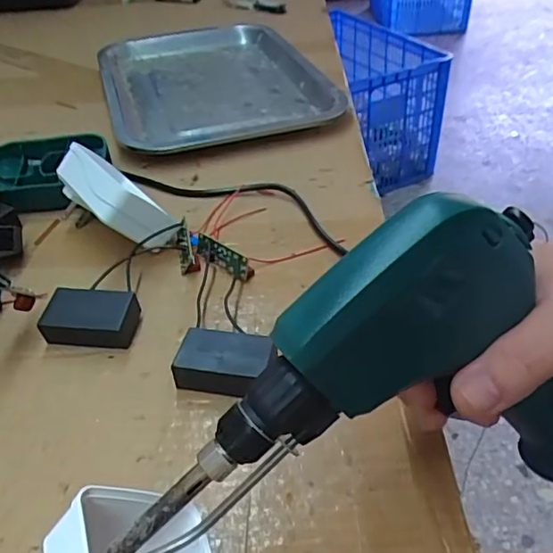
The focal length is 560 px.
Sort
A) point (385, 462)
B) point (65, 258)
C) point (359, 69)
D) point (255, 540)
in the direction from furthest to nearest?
point (359, 69), point (65, 258), point (385, 462), point (255, 540)

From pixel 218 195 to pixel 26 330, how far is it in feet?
0.558

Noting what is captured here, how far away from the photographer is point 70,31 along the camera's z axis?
99.7 centimetres

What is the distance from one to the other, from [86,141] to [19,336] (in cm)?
19.1

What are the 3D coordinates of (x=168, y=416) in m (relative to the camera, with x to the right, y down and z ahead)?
(-0.053, 0.068, 0.272)

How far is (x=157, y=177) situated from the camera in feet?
1.480

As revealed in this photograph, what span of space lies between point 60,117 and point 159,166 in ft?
0.570

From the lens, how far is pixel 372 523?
0.227m

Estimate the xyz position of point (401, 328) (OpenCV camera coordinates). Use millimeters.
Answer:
(41, 17, 184)

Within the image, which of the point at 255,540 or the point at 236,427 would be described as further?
the point at 255,540

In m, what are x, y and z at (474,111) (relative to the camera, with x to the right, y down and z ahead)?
(0.905, -0.754, 2.549)

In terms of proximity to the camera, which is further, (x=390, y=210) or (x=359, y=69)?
(x=359, y=69)

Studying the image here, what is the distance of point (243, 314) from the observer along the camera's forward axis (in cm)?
32.3

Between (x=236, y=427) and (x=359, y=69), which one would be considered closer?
(x=236, y=427)

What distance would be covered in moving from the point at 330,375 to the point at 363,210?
23.8cm

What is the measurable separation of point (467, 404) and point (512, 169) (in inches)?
84.18

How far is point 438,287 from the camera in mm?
182

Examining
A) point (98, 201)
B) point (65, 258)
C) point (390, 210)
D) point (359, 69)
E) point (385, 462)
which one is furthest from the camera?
point (359, 69)

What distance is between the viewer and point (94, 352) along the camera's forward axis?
0.308m

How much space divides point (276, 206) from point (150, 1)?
70.7 cm

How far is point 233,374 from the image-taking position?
0.270m

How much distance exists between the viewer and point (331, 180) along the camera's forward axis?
0.435 m

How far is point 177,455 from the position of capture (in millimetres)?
255
